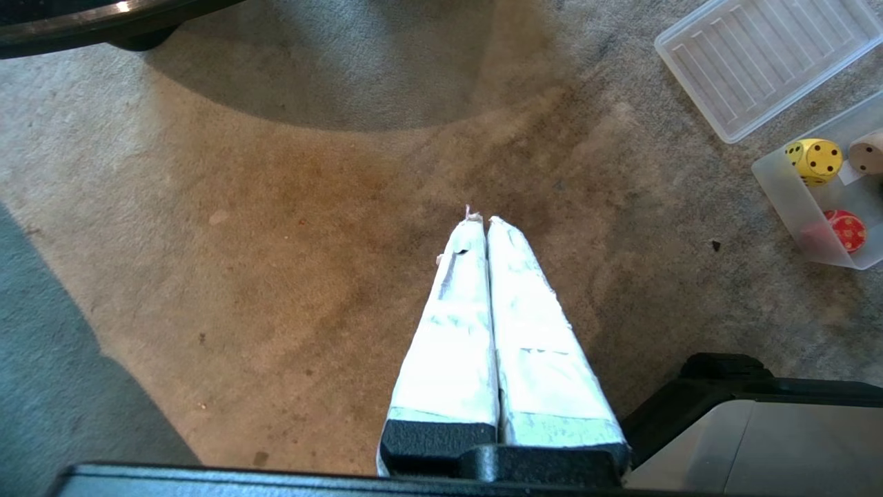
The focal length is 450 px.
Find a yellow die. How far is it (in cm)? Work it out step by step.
Location: (814, 154)
Edge pixels: (804, 139), (830, 179)
Size in pixels = √((830 - 804)² + (179 - 139)²) = 48 px
True size ≈ 6.1 cm
Distance = focal length · true size / size in pixels = 450 · 6.1 / 48 = 57.2 cm
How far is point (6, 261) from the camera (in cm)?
64.7
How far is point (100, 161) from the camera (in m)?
0.65
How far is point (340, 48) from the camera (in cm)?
65.0
